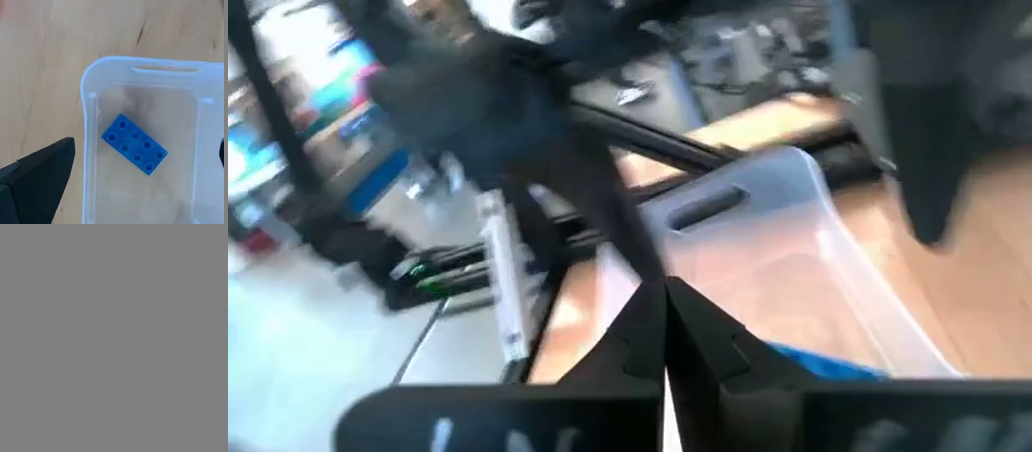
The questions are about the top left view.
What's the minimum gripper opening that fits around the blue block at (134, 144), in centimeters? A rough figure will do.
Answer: 3
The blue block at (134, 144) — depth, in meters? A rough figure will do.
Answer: 0.20
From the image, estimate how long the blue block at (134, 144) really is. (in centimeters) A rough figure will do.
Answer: 6
